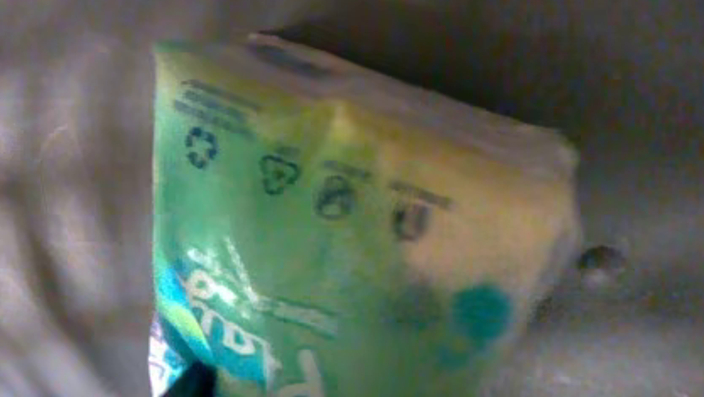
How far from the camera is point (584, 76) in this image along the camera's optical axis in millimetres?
77

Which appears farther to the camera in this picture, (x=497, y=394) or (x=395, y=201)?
(x=497, y=394)

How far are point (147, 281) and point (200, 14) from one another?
0.06m

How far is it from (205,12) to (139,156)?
30 mm

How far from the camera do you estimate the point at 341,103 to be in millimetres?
63

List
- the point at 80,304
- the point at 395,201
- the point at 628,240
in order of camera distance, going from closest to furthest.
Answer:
the point at 395,201
the point at 628,240
the point at 80,304

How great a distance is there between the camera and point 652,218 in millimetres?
82

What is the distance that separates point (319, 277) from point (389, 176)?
0.01 m

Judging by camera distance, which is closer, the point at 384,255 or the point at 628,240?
the point at 384,255

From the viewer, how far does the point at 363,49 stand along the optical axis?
3.25 inches

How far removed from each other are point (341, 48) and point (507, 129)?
27 millimetres

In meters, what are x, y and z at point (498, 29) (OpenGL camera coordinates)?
(0.020, 0.023, -0.077)

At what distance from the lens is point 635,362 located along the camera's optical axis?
0.09 meters

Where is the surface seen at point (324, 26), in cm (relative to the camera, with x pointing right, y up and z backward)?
(-0.4, 2.6, -8.2)

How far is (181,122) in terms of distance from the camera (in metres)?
0.07

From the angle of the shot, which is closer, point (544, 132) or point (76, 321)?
point (544, 132)

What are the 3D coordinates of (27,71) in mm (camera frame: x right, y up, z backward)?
(-60, 23, -97)

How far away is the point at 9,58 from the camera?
9.6 cm

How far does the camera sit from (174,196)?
71 millimetres

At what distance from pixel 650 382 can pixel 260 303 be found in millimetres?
66

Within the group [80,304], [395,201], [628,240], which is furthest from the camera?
[80,304]

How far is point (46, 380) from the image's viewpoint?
5.08 inches

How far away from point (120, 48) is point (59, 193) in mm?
34
